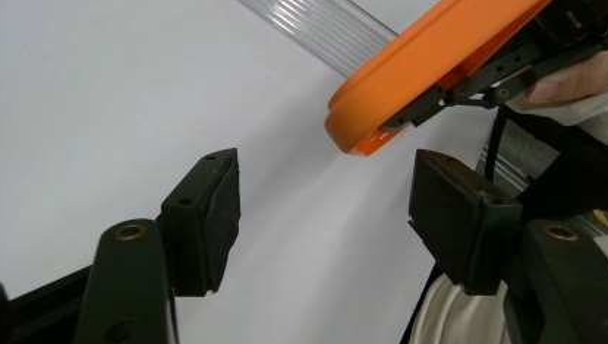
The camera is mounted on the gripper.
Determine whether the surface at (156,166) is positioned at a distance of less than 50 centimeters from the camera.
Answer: Yes.
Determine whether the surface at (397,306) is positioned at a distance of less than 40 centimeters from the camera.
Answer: Yes.
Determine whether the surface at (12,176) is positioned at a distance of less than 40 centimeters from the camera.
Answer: Yes.
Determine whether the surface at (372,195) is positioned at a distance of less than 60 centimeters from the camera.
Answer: Yes.
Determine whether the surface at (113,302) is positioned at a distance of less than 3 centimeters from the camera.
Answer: No.
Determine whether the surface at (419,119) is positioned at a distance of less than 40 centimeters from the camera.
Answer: Yes.
